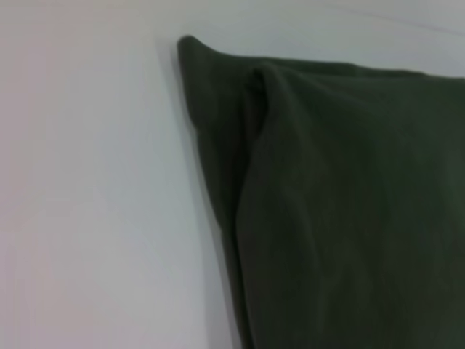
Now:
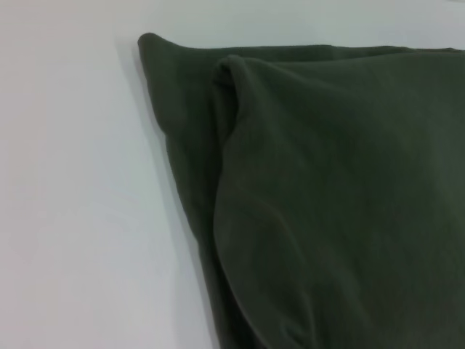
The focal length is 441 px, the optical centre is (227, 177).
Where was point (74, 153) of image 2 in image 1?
[114, 138]
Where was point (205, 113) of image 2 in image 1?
[235, 113]
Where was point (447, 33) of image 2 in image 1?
[458, 63]
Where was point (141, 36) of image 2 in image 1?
[180, 38]
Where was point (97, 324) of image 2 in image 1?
[128, 296]
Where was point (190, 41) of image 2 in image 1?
[224, 47]
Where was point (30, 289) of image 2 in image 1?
[69, 258]
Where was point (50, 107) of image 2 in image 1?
[94, 95]
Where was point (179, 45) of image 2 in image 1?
[213, 50]
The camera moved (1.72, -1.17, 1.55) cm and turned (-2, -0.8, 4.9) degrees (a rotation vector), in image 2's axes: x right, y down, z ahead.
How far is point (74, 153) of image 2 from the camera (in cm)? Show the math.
Same point in image 1: (114, 138)
Lens distortion: small
Without the rotation = (114, 138) rotated by (2, 0.8, -4.9) degrees = (117, 132)
Disparity in x = 117 - 74 = 43 px
Pixels from centre = 117 - 227 = -110 px
Depth = (focal length × move right - pixels from centre × move ahead) / disparity = (441 × 1.72 - (-110) × 1.55) / 43 = (758.52 - (-170.5)) / 43 = 929.02 / 43 = 21.6 cm
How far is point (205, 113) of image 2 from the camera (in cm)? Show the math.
Same point in image 1: (235, 113)
Lens distortion: small
Without the rotation = (235, 113) rotated by (2, 0.8, -4.9) degrees = (235, 96)
Disparity in x = 235 - 205 = 30 px
Pixels from centre = 235 - 227 = 8 px
Depth = (focal length × move right - pixels from centre × move ahead) / disparity = (441 × 1.72 - 8 × 1.55) / 30 = (758.52 - 12.4) / 30 = 746.12 / 30 = 24.9 cm
